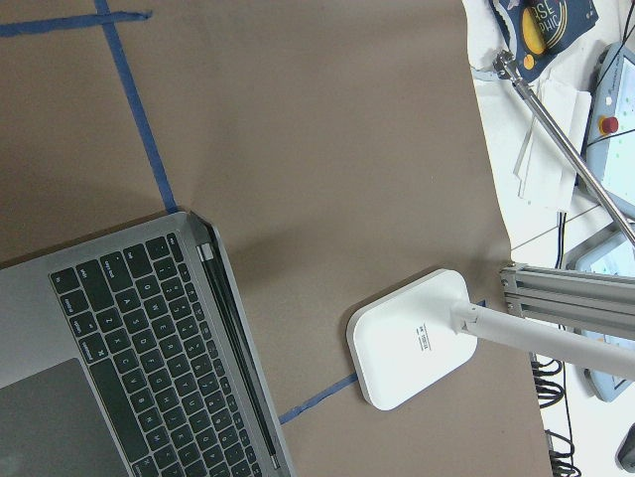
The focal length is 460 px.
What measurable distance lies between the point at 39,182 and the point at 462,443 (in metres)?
0.563

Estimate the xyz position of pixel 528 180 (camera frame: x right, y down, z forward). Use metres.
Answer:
(0.358, -0.104, 0.786)

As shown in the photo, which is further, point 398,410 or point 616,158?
point 616,158

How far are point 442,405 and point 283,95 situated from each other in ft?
1.365

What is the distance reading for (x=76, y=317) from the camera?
1.229ft

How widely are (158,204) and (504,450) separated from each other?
0.563 meters

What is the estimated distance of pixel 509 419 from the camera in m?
0.641

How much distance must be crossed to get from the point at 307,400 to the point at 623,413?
0.813 m

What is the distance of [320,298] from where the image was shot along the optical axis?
49.0 centimetres

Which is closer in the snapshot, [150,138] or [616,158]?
[150,138]

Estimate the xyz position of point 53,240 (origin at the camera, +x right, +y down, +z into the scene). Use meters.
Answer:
(-0.212, 0.000, 0.368)

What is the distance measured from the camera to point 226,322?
1.421ft

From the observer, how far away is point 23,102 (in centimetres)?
35.5

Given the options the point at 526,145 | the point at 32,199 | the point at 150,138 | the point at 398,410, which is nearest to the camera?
the point at 32,199

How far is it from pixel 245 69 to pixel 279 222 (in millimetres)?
150

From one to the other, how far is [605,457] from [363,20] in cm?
95.5

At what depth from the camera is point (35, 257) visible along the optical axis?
36.3 cm

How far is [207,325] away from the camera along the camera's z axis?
0.427 meters

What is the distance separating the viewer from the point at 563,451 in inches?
31.79

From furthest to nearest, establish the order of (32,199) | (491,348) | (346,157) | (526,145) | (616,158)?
(616,158) → (526,145) → (491,348) → (346,157) → (32,199)

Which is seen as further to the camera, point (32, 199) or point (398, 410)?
point (398, 410)

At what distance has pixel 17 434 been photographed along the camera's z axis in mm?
358

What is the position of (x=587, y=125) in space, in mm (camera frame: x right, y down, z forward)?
(500, -214, 853)
